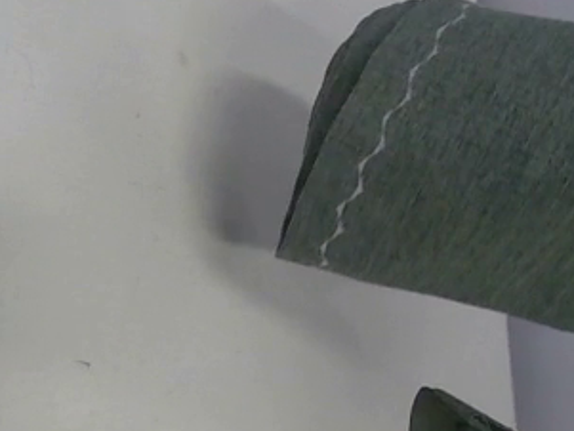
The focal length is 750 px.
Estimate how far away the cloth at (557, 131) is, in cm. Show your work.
Physical size ≈ 12.6 cm
Opposite edges: (547, 323), (564, 23)
Size in pixels = √((564 − 547)² + (323 − 23)²) = 300 px
Distance from the camera = focal length × physical size ÷ size in pixels = 750 × 12.6 ÷ 300 = 31.5 cm
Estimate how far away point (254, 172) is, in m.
0.42
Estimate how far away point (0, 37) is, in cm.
29.1
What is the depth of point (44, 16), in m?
0.31
